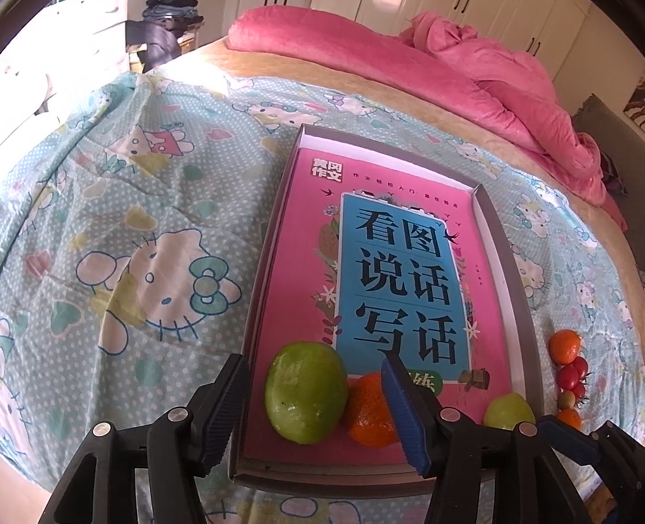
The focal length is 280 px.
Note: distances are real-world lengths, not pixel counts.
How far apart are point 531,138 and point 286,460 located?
916 mm

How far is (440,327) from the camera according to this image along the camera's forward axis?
19.6 cm

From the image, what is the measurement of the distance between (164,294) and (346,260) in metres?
0.134

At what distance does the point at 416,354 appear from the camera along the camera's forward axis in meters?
0.179

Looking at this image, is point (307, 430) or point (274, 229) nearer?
point (307, 430)

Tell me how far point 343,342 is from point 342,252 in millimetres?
72

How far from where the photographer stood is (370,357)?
0.172m

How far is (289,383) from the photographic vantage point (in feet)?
0.391

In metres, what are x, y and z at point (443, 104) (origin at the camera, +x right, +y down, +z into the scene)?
(0.307, -0.410, 0.579)

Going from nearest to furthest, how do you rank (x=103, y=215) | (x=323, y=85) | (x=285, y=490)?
1. (x=285, y=490)
2. (x=103, y=215)
3. (x=323, y=85)

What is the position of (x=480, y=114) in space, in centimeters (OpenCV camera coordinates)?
(42.1, -40.6, 58.0)

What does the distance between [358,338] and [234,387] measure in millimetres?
105

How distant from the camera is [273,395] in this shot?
11.8 centimetres

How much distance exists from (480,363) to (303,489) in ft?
0.544

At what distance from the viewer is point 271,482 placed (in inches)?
3.96

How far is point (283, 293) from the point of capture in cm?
18.3

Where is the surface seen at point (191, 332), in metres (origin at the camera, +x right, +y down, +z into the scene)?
(-0.080, 0.041, 0.152)

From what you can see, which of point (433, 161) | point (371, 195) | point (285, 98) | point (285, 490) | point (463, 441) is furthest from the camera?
point (285, 98)

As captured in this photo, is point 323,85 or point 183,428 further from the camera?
point 323,85

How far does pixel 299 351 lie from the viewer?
13.2 cm

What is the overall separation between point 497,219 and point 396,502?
284 millimetres

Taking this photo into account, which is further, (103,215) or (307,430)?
(103,215)

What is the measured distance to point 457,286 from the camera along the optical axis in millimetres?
225
